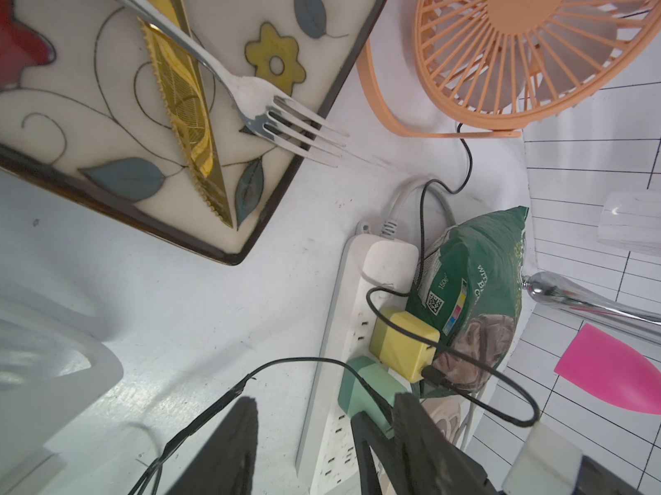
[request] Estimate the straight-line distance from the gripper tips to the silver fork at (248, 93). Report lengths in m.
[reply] It measures 0.132 m.
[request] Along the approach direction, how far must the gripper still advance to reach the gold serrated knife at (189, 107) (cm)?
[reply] Roughly 7.5 cm.
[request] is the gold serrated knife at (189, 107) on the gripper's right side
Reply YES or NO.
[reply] NO
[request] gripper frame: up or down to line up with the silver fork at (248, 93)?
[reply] Move the gripper up.
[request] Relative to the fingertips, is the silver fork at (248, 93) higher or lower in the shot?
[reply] In the shot, the silver fork at (248, 93) appears higher than the fingertips.
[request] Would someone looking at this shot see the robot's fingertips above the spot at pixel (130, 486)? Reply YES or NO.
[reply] YES.
